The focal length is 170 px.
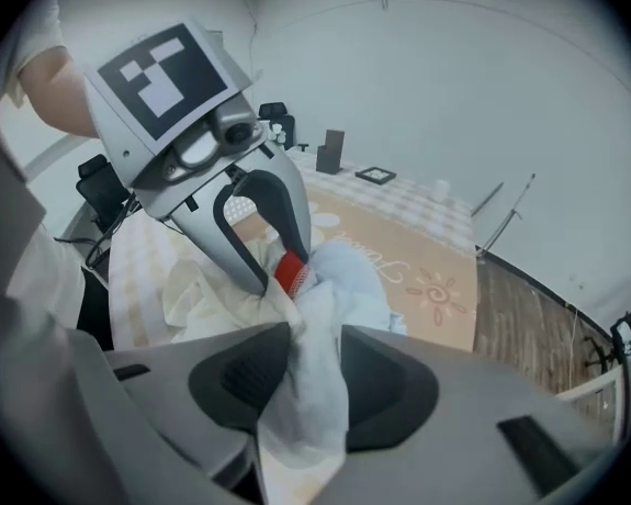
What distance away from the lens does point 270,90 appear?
1.50 m

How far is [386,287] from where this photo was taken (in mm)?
263

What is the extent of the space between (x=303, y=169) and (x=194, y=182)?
1.961ft

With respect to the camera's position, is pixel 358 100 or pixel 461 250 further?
pixel 358 100

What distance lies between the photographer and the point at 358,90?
106.4 cm

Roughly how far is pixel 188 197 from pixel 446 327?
0.34 meters

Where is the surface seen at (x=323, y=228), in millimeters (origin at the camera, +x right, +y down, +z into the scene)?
(17, -52, 362)

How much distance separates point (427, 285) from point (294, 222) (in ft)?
0.85

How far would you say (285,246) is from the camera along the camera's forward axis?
0.537 ft

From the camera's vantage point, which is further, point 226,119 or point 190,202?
point 190,202

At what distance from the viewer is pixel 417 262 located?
11.69 inches

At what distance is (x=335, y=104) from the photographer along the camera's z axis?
1266mm

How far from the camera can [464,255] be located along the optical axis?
0.997ft

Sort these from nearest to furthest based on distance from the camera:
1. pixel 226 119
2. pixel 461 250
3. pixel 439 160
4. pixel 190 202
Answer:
pixel 226 119
pixel 190 202
pixel 461 250
pixel 439 160

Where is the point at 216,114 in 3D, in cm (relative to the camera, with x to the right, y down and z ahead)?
(-6.5, -8.8, 7.7)

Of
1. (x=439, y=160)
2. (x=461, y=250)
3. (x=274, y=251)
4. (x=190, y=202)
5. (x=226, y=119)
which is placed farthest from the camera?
(x=439, y=160)

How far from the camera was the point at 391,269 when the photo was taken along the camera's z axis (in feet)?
0.95

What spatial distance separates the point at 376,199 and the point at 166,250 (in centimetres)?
56.6

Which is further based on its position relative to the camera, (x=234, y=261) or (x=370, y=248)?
(x=370, y=248)

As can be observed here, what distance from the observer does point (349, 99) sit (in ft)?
3.81

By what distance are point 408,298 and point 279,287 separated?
0.721 ft

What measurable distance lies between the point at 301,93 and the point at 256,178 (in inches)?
81.48

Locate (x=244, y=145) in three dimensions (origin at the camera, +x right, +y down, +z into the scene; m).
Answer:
(-0.054, -0.080, 0.105)
